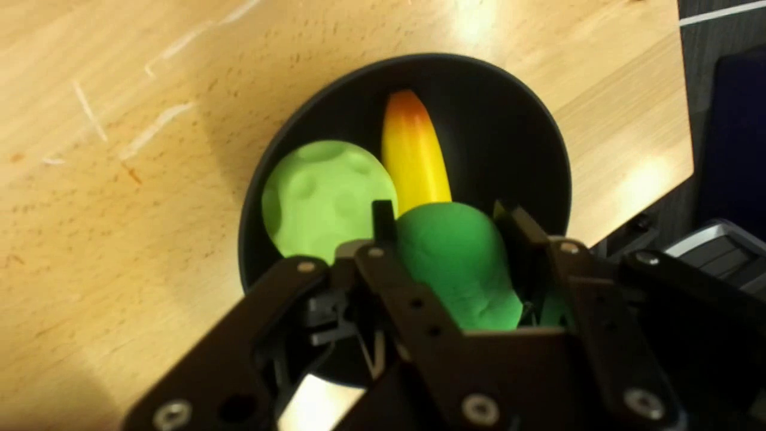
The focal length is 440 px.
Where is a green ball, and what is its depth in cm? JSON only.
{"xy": [328, 180], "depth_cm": 18.7}
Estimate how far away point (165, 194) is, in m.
0.223
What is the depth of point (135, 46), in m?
0.195
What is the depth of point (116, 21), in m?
0.189
